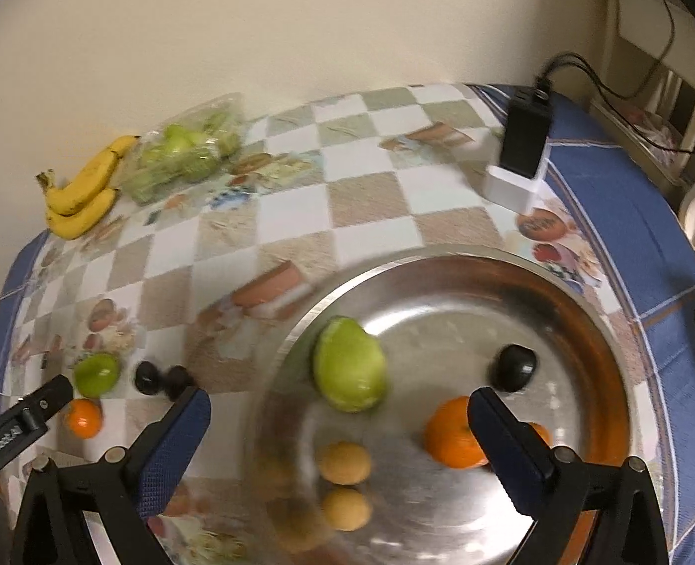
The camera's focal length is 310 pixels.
Determine whether the metal tray at (587, 319) is positioned at a distance of less than 7 cm from the camera.

no

In three-dimensional space, how far apart are the metal tray at (587, 319) and the surface at (488, 395)? Measure in centimetres.

11.8 cm

Find the depth of the surface at (200, 144). Measure in centimetres.

28.8 cm

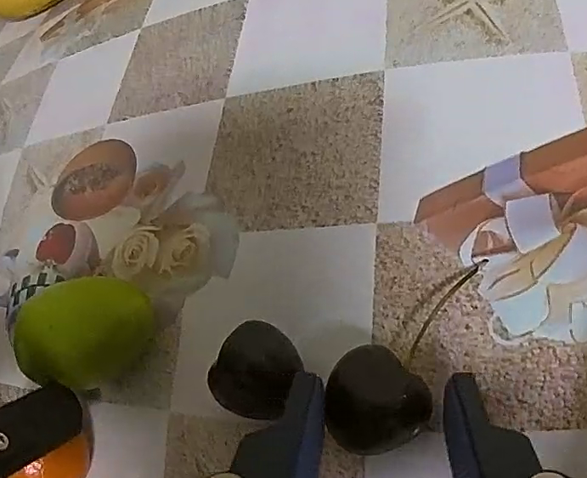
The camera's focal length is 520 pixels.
Determine whether the surface at (25, 325) is positioned at a distance of less than 40 cm from the camera.

yes

In three-dimensional space, how far apart are the surface at (221, 468) and the surface at (347, 414)? Measure in centimetres.

5.0 cm

Find the depth of the dark cherry at (375, 406). Measure in centimetres.

11.7 cm

